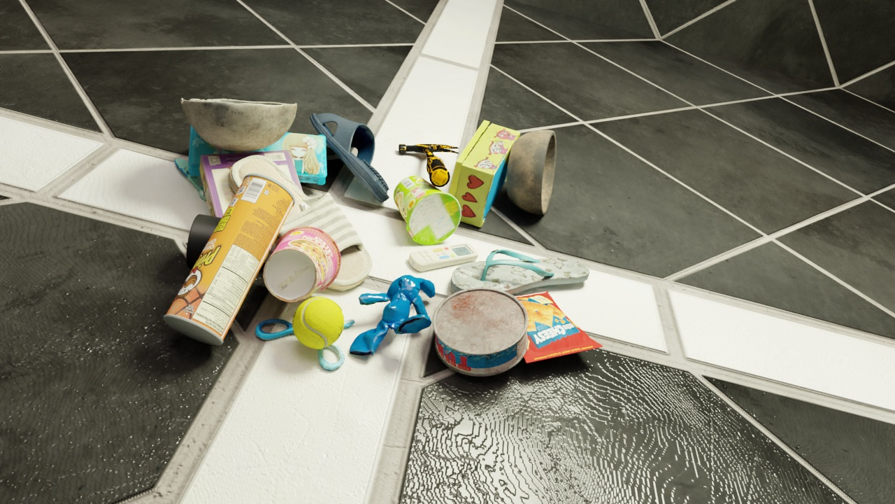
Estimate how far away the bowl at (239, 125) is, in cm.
103.3
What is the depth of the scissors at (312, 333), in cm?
85.4
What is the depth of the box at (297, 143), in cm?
113.9
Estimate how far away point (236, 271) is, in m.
0.784
